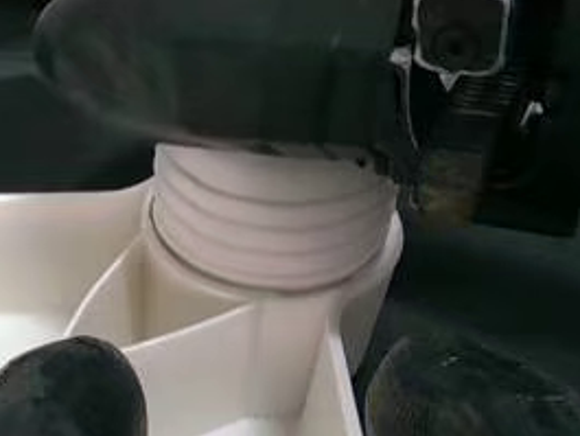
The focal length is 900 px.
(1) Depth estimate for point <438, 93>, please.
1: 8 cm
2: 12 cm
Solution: 2
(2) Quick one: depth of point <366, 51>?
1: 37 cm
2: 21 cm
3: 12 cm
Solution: 3
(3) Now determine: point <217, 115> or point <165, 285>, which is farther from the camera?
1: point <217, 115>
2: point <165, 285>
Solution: 2
